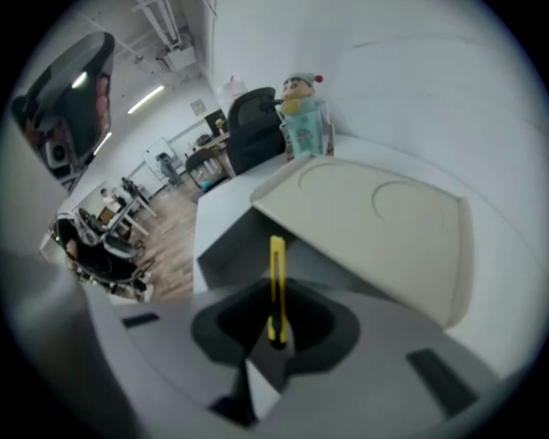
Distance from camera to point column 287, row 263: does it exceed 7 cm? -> Yes
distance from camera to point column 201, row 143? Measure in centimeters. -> 206 cm
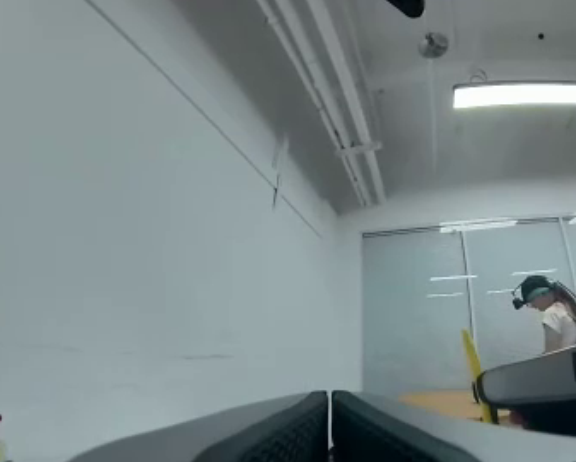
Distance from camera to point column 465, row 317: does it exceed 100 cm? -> Yes
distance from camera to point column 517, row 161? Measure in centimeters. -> 220 cm
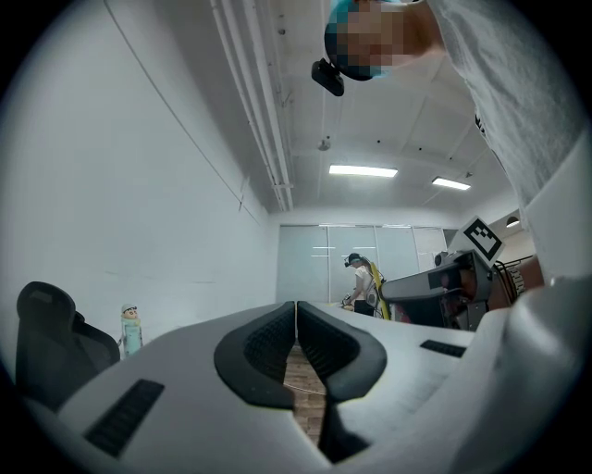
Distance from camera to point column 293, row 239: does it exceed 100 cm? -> Yes
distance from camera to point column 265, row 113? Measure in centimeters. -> 121 cm
